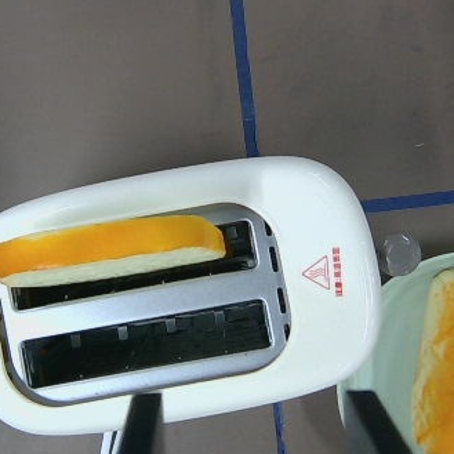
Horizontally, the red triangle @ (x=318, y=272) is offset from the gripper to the right.
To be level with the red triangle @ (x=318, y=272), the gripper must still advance 6.6 in.
